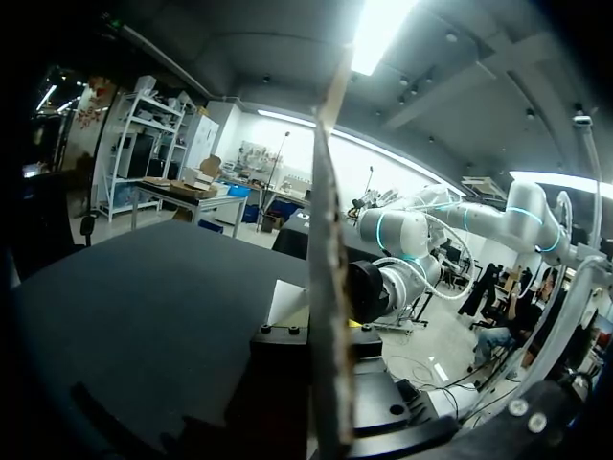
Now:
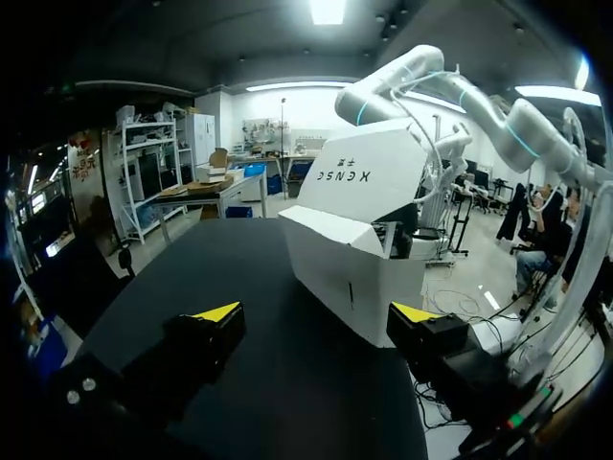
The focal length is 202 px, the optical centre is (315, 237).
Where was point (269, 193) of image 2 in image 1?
[243, 220]
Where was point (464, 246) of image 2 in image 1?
[424, 317]
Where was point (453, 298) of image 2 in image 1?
[406, 365]
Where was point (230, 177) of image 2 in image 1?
[214, 189]
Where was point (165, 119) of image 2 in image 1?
[176, 107]
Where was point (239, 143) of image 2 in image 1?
[231, 161]
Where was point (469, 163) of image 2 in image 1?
[447, 239]
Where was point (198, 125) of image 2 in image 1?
[202, 127]
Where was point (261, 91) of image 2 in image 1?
[270, 118]
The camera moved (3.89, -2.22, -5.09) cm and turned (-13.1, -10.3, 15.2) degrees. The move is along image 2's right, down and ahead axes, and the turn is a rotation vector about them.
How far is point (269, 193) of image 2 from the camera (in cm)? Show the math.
Same point in image 1: (243, 220)
Lens distortion: small
Corrected for the turn = (243, 220) rotated by (13.1, 10.3, -15.2) degrees = (272, 189)
Shift in y = 189 - 193 = -4 px, too small to triangulate
Depth ≈ 399.1 cm
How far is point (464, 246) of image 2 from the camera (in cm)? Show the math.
Same point in image 1: (424, 317)
Lens distortion: too large to triangulate
Depth ≈ 205.8 cm
